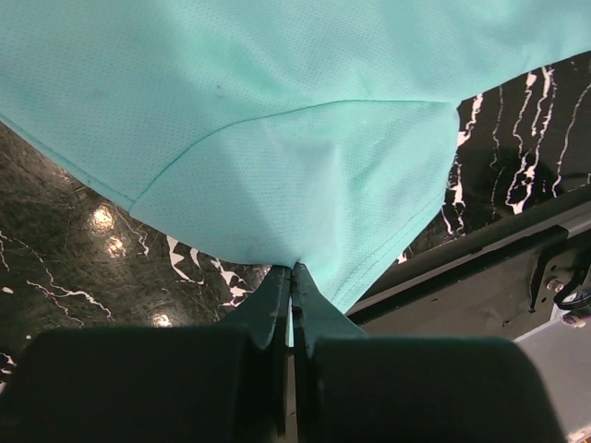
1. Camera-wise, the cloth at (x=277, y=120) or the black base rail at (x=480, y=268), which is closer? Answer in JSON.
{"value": "cloth"}
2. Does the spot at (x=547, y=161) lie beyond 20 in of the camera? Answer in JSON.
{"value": false}
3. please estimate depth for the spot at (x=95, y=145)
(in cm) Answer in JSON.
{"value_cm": 14.2}
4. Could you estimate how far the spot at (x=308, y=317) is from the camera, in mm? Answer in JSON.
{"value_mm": 87}
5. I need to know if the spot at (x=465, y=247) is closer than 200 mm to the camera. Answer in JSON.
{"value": false}
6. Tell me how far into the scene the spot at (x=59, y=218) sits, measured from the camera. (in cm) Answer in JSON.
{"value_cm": 15.9}
